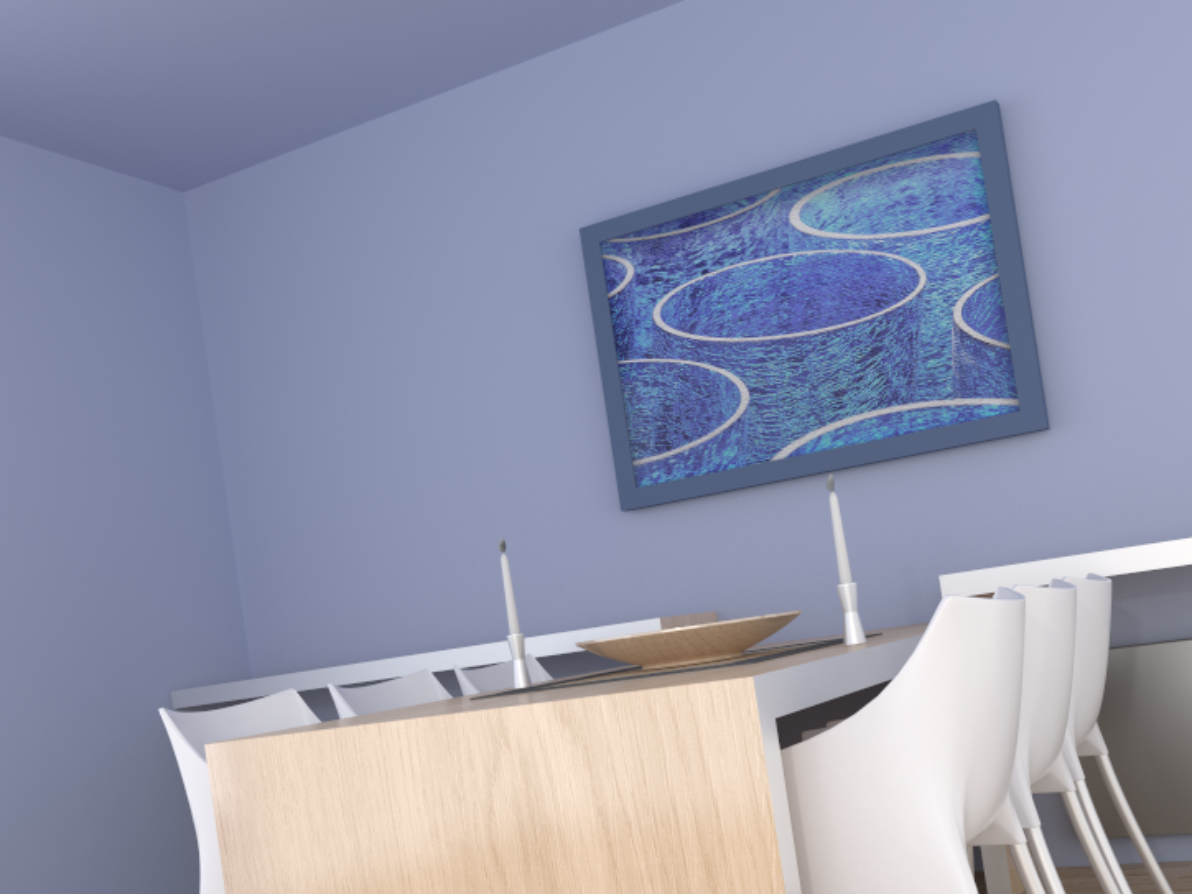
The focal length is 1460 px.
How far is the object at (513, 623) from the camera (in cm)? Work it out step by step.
Edge pixels: (504, 541), (523, 688)
Real span ≈ 33.9 cm
Span in pixels = √((523 − 504)² + (688 − 541)²) = 148 px
Depth = focal length × real span ÷ span in pixels = 1460 × 33.9 ÷ 148 = 334.4 cm
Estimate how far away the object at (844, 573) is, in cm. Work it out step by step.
Edge pixels: (833, 476), (852, 646)
Real span ≈ 34.5 cm
Span in pixels = √((852 − 833)² + (646 − 476)²) = 171 px
Depth = focal length × real span ÷ span in pixels = 1460 × 34.5 ÷ 171 = 294.6 cm
